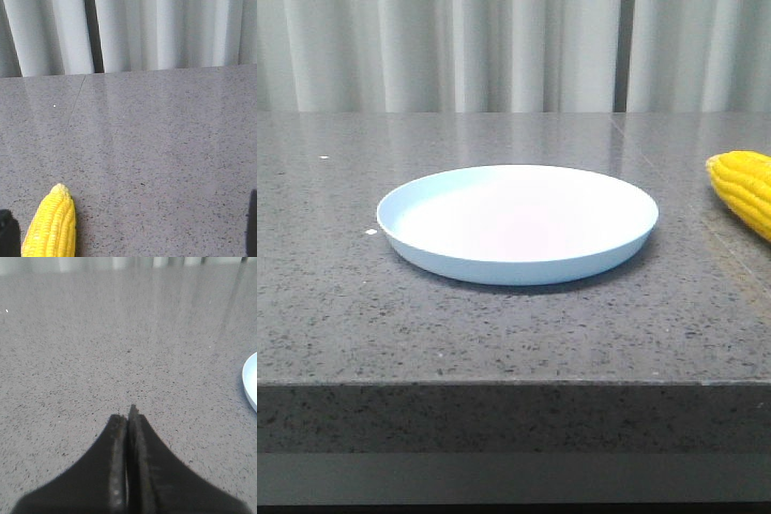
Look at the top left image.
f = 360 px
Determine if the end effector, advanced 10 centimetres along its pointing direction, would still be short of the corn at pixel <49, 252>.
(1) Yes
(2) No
(1)
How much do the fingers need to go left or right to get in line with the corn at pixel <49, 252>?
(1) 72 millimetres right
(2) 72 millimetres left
(2)
